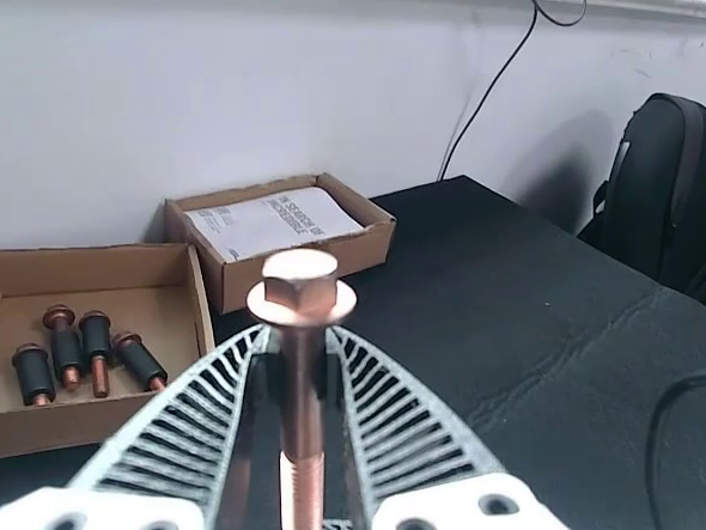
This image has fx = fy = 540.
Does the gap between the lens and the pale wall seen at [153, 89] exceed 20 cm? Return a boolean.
true
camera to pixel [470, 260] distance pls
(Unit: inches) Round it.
The camera is 26 in from pixel [470, 260].
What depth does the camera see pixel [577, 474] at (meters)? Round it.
Maybe 0.40 m.
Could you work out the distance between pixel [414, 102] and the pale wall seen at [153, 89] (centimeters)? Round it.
My estimate is 32 cm.
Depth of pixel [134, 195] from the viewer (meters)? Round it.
Approximately 0.46 m.
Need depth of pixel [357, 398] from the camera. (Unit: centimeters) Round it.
10 cm, roughly.
